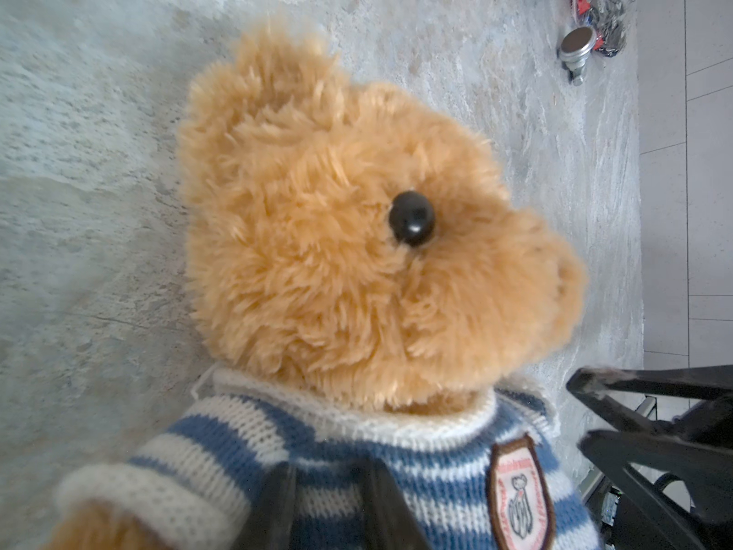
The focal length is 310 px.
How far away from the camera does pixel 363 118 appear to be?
97mm

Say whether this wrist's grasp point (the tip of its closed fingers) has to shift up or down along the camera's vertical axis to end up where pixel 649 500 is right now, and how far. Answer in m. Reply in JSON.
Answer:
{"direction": "down", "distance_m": 0.038}

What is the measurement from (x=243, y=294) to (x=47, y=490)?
0.292 feet

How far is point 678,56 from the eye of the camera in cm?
59.4

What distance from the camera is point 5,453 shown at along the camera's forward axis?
0.076 metres

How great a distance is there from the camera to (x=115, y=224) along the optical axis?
9.8 cm

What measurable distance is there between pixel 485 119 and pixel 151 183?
24.6 centimetres

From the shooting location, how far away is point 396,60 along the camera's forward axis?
196 mm

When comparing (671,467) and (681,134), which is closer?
(671,467)

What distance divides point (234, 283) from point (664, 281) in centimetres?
77.4

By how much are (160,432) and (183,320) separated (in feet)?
0.130

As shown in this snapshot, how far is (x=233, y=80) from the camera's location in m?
0.096

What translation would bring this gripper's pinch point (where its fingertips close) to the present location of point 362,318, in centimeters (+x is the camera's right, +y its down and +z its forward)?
(1.1, -4.5, -0.8)

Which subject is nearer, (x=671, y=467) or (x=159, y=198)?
(x=159, y=198)

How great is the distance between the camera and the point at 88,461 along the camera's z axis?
3.48 inches

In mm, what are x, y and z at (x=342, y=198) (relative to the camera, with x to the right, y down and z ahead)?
(-7, -20, 87)

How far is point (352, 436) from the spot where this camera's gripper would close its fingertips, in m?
0.024

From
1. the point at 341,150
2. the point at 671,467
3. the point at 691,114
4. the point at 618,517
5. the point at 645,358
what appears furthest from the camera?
the point at 645,358

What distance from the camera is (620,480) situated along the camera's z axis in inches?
5.99

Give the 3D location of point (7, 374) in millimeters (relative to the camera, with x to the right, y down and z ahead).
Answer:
(-108, 28, 77)

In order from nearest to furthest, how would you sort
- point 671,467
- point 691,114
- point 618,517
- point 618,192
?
1. point 671,467
2. point 618,517
3. point 618,192
4. point 691,114

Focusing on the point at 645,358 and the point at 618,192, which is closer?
the point at 618,192

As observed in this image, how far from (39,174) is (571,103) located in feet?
1.527

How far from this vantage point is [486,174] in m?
0.107

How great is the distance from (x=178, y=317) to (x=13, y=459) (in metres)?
0.060

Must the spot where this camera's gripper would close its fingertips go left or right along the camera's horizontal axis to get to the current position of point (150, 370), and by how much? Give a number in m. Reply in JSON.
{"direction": "left", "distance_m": 0.067}

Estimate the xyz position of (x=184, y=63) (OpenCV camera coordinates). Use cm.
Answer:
(-7.1, -7.7, 11.6)
